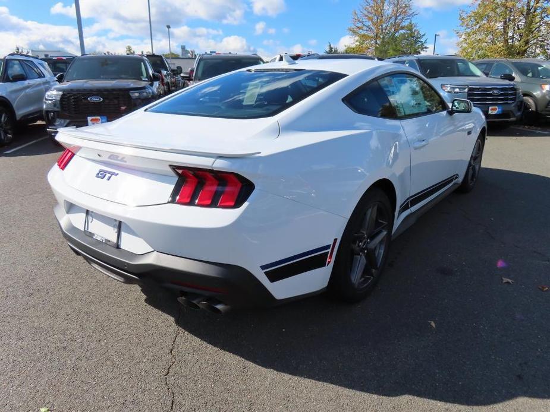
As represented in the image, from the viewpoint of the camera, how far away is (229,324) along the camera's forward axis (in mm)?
2680

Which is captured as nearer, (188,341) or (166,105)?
(188,341)

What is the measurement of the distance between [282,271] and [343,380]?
689 mm

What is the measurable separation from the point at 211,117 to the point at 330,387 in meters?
1.74

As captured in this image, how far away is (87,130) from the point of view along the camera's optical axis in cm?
264

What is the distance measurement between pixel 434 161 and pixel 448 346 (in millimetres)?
1833

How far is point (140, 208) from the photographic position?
2.10m

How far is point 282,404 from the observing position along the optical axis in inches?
81.3

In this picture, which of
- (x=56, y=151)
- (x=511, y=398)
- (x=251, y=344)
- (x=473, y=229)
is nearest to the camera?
(x=511, y=398)

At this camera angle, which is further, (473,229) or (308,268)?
(473,229)

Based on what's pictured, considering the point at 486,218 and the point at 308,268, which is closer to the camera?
the point at 308,268

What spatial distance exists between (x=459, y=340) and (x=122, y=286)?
2.35m

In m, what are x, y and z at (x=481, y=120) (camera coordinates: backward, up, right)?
(-5.21, 1.08, 2.61)

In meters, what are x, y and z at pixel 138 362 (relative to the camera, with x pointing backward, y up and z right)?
(-2.33, -0.88, -0.77)

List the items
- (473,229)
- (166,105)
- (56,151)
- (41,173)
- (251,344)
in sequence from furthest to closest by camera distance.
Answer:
(56,151)
(41,173)
(473,229)
(166,105)
(251,344)

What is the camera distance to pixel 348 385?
2.19 meters

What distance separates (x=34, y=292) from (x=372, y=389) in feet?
8.01

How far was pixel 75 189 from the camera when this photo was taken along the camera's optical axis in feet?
8.11

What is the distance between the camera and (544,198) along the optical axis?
5289mm

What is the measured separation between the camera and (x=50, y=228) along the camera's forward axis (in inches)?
165

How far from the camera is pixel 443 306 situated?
114 inches

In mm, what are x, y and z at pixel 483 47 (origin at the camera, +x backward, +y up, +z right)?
(-22484, 8617, 11349)

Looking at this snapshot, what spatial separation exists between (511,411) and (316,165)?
156cm
